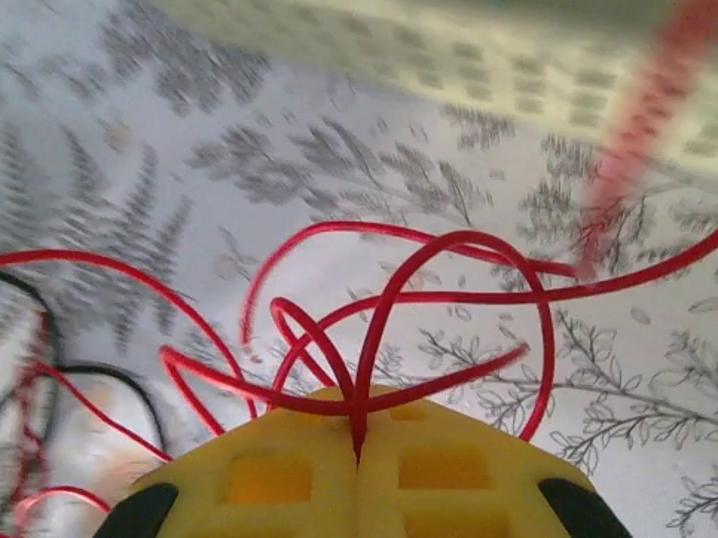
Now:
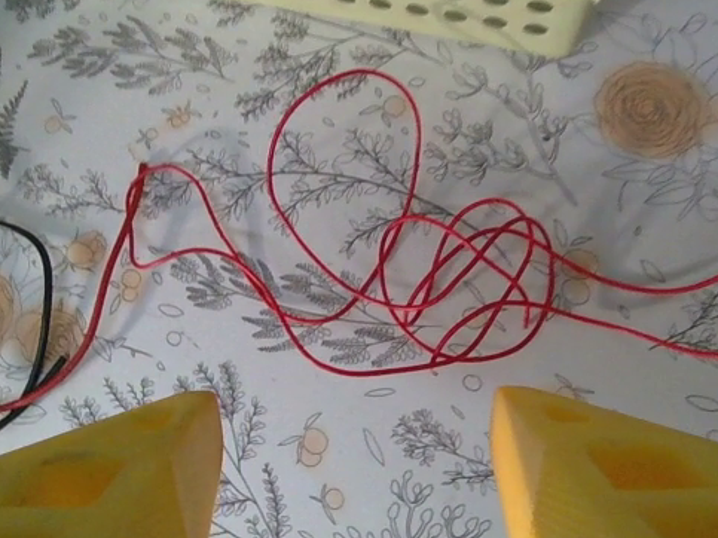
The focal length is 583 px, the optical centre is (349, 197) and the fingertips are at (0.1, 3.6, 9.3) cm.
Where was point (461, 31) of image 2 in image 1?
out of view
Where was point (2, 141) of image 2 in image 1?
[159, 282]
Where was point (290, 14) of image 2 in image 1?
[570, 140]
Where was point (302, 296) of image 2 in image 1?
out of view
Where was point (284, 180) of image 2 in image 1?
[573, 398]
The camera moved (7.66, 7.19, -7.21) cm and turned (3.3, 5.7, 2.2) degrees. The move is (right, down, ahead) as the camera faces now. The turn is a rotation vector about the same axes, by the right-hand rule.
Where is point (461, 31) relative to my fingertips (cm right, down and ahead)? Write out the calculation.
In image 1: out of view, so can't triangulate
Depth ≈ 22.7 cm
Right of the camera = (x - centre x) · depth / focal length = (461 - 349) · 22.7 / 583 = 4.4 cm
Down from the camera = (y - centre y) · depth / focal length = (31 - 197) · 22.7 / 583 = -6.5 cm
From the fingertips = (right, down, depth) - fingertips = (4.4, -6.5, 22.7) - (0.1, 3.6, 9.3) = (4.3, -10.1, 13.4) cm
Would closing now pinch that exact spot? no
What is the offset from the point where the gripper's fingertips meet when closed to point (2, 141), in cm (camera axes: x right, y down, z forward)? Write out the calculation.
In image 1: (159, 282)
Lens distortion: small
Without the rotation = (159, 282) rotated by (-3.3, -5.7, -2.2) degrees = (94, 329)
Disparity in y = 329 - 141 = 188 px
Pixels from centre = 329 - 197 = 132 px
Depth = (focal length · move down - pixels from centre · move ahead) / disparity = (583 · 7.19 - 132 · (-7.21)) / 188 = (4191.77 - (-951.72)) / 188 = 5143.49 / 188 = 27.4 cm
Right of the camera ≈ -16.6 cm
Down from the camera ≈ -2.6 cm
From the fingertips = (right, down, depth) - fingertips = (-16.6, -2.6, 27.4) - (0.1, 3.6, 9.3) = (-16.7, -6.2, 18.1) cm
Would closing now pinch that exact spot? no
